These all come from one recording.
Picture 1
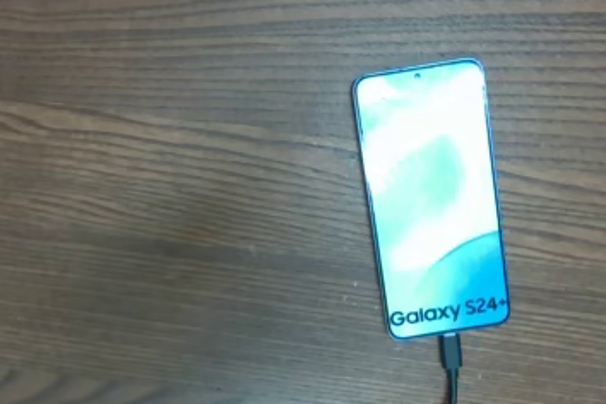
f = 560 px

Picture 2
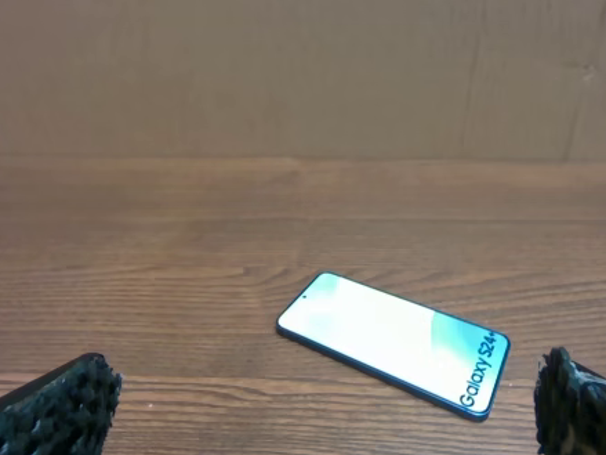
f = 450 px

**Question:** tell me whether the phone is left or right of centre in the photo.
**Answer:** right

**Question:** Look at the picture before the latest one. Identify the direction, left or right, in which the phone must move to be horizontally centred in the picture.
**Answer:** left

